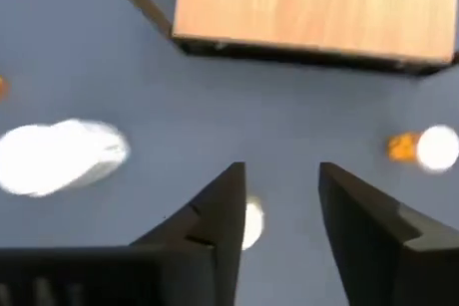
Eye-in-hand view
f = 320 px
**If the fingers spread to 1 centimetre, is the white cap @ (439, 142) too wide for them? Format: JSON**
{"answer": true}

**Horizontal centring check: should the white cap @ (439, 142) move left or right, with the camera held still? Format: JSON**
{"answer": "left"}

